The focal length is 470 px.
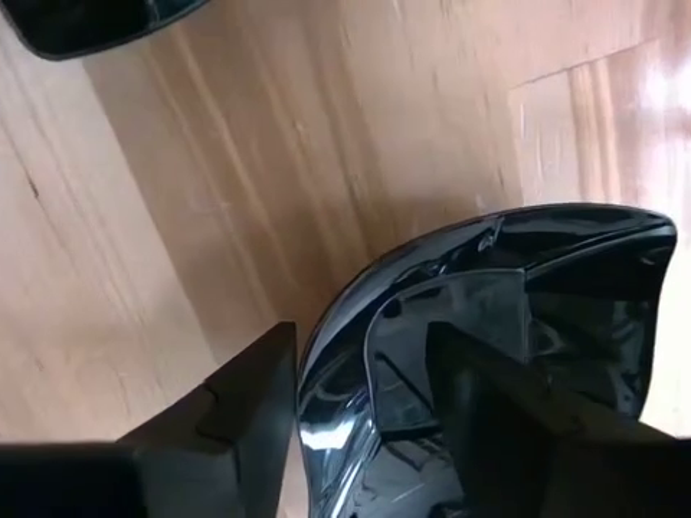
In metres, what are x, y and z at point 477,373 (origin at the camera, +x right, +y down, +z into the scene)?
(0.022, 0.019, 0.079)

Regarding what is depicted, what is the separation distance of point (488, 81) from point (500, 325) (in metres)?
0.06

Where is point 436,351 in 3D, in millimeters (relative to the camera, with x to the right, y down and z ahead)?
(19, 19, 98)

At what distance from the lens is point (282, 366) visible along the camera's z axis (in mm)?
84

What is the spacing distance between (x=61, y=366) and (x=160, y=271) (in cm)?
3.4

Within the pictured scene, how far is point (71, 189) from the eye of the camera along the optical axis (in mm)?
97

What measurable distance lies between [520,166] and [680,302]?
0.249 feet

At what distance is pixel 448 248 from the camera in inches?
3.77

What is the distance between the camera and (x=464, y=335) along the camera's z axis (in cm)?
9.6

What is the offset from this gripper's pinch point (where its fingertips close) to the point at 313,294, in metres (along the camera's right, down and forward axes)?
(-0.013, -0.010, 0.007)

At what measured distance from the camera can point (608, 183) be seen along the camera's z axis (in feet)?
0.43

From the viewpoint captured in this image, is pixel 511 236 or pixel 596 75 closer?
pixel 511 236

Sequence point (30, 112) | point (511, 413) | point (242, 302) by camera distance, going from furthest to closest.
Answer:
point (242, 302)
point (30, 112)
point (511, 413)

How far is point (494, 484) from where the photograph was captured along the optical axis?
7.5 cm

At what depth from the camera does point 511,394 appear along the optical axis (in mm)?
70

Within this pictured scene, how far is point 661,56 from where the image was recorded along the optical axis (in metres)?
0.12

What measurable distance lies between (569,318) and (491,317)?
18mm

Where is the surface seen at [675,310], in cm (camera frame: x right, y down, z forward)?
(10.3, 1.6, 15.0)

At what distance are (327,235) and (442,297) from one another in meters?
0.03

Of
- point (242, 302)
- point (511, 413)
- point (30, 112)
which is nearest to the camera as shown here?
point (511, 413)

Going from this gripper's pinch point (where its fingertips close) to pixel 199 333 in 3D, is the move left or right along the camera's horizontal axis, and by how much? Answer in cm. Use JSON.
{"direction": "left", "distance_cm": 4.1}

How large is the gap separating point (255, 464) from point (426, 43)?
9.4 cm

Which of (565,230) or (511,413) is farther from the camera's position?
(565,230)

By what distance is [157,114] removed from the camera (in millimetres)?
97

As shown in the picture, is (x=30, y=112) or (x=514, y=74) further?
(x=514, y=74)

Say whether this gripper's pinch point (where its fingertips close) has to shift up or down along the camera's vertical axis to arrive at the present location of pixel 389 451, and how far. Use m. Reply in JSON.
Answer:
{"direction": "down", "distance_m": 0.025}

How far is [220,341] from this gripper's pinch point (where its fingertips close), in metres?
0.04
